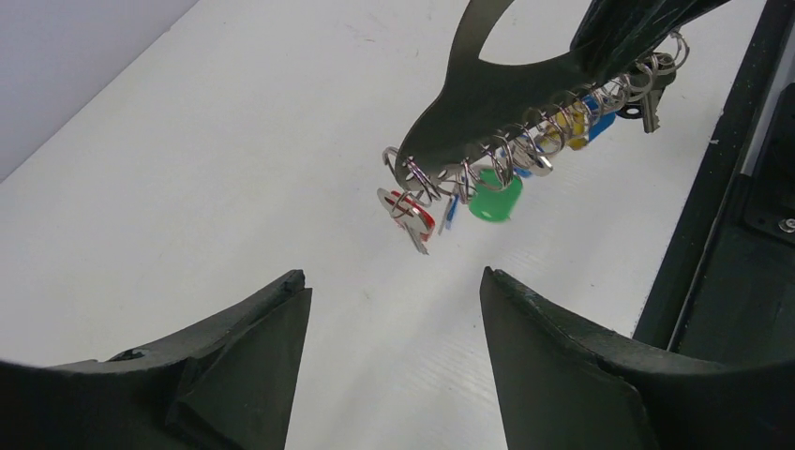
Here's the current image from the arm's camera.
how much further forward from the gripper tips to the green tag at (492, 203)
8 in
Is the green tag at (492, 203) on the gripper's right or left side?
right
